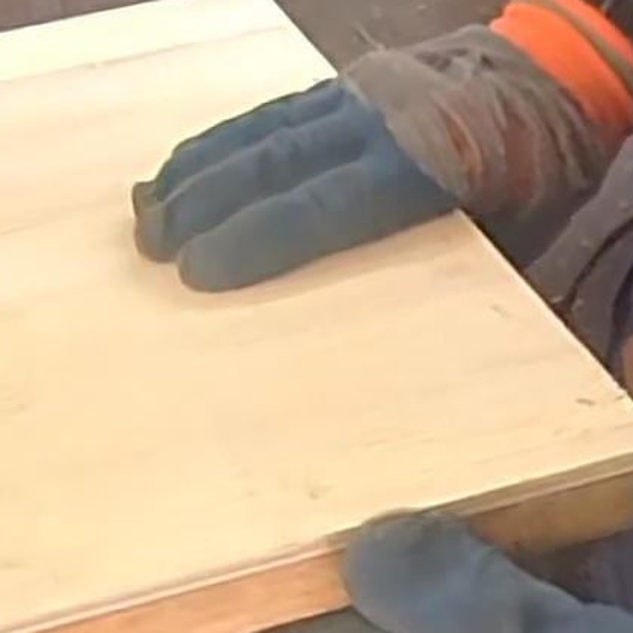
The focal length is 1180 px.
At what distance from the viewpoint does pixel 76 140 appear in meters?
0.50

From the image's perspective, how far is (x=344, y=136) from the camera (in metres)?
0.40

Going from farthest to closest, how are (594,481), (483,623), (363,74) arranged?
(363,74), (594,481), (483,623)

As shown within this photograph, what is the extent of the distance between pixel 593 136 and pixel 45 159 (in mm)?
218

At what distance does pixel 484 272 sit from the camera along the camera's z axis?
1.192 ft

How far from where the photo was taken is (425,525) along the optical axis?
0.28m

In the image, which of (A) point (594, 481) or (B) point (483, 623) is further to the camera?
(A) point (594, 481)

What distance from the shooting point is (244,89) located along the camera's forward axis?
533mm

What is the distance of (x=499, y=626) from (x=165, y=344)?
137 mm

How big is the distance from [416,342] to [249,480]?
70 mm

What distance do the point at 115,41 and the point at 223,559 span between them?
0.40 metres

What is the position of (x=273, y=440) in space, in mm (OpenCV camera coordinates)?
(-11, 32, 312)

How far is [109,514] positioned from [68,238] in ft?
0.50

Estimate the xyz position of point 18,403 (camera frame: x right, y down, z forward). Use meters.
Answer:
(-0.087, 0.025, 0.340)

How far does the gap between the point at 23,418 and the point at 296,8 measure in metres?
0.42

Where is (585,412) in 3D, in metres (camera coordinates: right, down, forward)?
(0.067, 0.024, 0.308)

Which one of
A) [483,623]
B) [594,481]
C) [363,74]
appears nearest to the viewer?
[483,623]

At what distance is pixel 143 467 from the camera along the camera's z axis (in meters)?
0.31

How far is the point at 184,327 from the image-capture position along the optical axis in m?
0.36

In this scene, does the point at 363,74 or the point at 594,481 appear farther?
the point at 363,74

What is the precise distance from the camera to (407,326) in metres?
0.35

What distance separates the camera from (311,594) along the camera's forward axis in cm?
29.0
